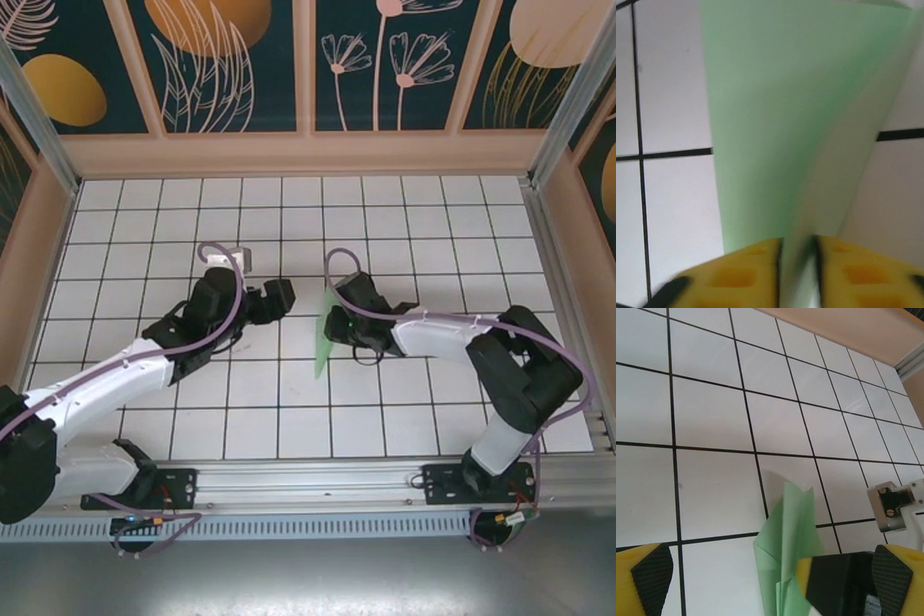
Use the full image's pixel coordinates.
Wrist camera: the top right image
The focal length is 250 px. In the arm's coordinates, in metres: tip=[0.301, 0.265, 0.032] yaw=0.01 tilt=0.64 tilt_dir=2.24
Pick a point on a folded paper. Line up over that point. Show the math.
Folded paper: at (781, 116)
Where the gripper would land: (818, 236)
Gap right in the image ≈ -0.015 m
Gap up in the image ≈ 0.054 m
Image right, in the arm's axes = (cos(yaw), sin(yaw)) = (cos(0.01), sin(0.01)) = (1.000, 0.010)
Image up, in the arm's axes = (-sin(yaw), cos(yaw)) = (-0.010, 1.000)
Move = gap right * image right + gap up * image up = -0.015 * (1.000, 0.010) + 0.054 * (-0.010, 1.000) = (-0.016, 0.054) m
New position = tip + move = (0.301, 0.265) + (-0.016, 0.054) = (0.285, 0.319) m
Distance to move = sqrt((-0.016)^2 + 0.054^2) = 0.056 m
Lined up before the move (within 0.02 m)? 0.056 >= 0.02, so no
